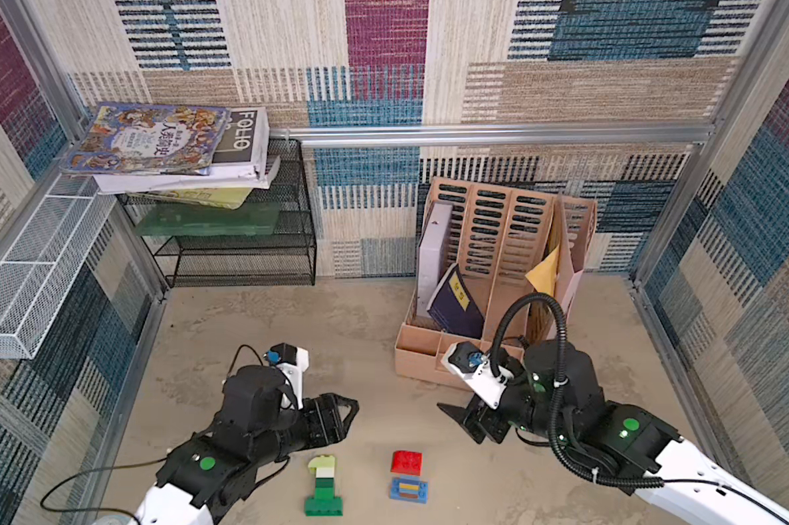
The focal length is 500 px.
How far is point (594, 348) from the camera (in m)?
1.099
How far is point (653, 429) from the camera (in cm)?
52.4
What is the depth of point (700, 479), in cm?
47.7
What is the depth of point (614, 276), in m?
1.248
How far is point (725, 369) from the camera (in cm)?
98.1
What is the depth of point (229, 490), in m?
0.524
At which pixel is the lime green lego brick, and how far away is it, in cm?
(317, 462), 90.9 cm
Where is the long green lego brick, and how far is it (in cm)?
(315, 507), 86.6 cm
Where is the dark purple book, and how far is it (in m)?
(453, 306), 1.043 m
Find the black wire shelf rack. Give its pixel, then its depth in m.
(199, 243), 1.169 m
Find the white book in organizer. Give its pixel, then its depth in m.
(435, 244), 0.997 m
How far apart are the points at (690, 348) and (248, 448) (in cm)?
97.8
